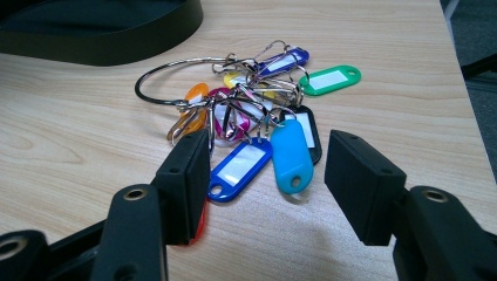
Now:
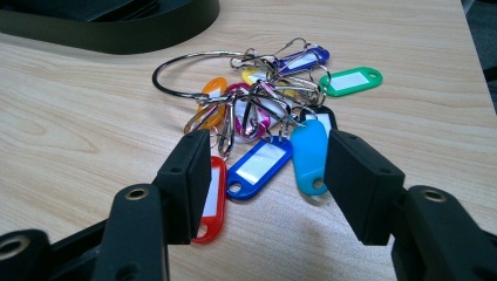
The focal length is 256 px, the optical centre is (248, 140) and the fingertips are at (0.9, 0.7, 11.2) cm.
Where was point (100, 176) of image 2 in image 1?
[86, 186]
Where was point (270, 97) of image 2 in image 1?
[249, 100]
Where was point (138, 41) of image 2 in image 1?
[124, 52]
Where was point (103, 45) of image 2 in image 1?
[91, 57]
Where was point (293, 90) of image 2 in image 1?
[273, 92]
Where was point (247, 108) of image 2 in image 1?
[227, 111]
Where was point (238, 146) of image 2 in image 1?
[220, 150]
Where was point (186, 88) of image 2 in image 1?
[169, 96]
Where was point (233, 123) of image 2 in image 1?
[213, 127]
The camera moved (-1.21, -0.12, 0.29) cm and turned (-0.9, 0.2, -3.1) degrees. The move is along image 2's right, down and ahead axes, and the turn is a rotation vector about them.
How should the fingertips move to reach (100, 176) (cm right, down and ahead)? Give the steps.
Match in image 1: (86, 186)
Lens distortion: small
Without the rotation = (86, 186) rotated by (0.9, -0.2, 3.1) degrees = (83, 173)
Shift in x = 83 - 100 = -17 px
Pixels from centre = 83 - 248 = -165 px
Depth = (focal length · move right - pixels from centre · move ahead) / shift = (256 · (-1.21) - (-165) · 0.29) / (-17) = (-309.76 - (-47.85)) / (-17) = -261.91 / (-17) = 15.4 cm
Right of the camera = (x - centre x) · depth / focal length = (100 - 248) · 15.4 / 256 = -8.9 cm
Down from the camera = (y - centre y) · depth / focal length = (176 - 140) · 15.4 / 256 = 2.2 cm
From the fingertips = (right, down, depth) - fingertips = (-8.9, 2.2, 15.4) - (0.9, 0.7, 11.2) = (-9.8, 1.5, 4.2) cm
Between the fingers? no
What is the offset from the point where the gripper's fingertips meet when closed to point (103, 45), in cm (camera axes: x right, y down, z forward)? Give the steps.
Match in image 1: (91, 57)
Lens distortion: small
Without the rotation = (91, 57) rotated by (0.9, -0.2, 3.1) degrees = (94, 44)
Shift in x = 94 - 103 = -9 px, too small to triangulate
Depth by eye ≈ 22.9 cm
Right of the camera ≈ -13.1 cm
Down from the camera ≈ -8.6 cm
From the fingertips = (right, down, depth) - fingertips = (-13.1, -8.6, 22.9) - (0.9, 0.7, 11.2) = (-14.0, -9.3, 11.7) cm
Between the fingers? no
